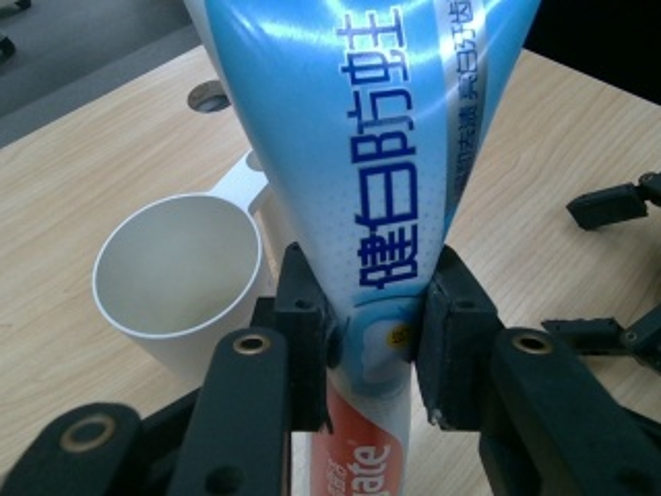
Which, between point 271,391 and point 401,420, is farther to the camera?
point 401,420

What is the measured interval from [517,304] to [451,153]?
0.766ft

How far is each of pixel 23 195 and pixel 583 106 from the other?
473 mm

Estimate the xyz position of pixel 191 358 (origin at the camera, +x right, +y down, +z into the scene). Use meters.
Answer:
(-0.060, 0.048, 0.191)

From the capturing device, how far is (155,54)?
162.5cm

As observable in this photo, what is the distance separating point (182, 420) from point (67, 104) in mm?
1739

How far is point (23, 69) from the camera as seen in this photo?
1.624 metres

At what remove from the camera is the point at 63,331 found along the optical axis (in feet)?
0.944

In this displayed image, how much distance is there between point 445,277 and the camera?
8.6 cm

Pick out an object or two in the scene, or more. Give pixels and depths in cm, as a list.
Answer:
- white cup (182, 280): 23.9 cm

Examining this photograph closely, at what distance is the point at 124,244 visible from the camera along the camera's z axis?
0.683ft

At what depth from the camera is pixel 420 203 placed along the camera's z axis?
76mm

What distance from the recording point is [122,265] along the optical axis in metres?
0.208

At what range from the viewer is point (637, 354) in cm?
21.7

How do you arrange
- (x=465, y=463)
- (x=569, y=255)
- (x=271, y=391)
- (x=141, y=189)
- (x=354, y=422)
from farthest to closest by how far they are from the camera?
1. (x=141, y=189)
2. (x=569, y=255)
3. (x=465, y=463)
4. (x=354, y=422)
5. (x=271, y=391)

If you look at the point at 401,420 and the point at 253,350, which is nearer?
the point at 253,350

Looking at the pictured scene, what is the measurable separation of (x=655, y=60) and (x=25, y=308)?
4.507 ft

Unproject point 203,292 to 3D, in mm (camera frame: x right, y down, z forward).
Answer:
(-71, 25, 249)
